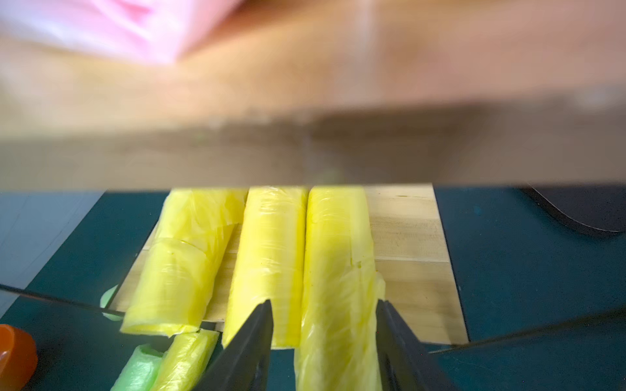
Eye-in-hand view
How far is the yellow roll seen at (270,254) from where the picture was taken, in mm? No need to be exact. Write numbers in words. One hundred fifty millimetres.
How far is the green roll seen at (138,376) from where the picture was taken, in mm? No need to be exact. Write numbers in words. Two hundred eighty-one millimetres.
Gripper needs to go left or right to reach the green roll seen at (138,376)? Left.
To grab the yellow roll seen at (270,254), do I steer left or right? Left.
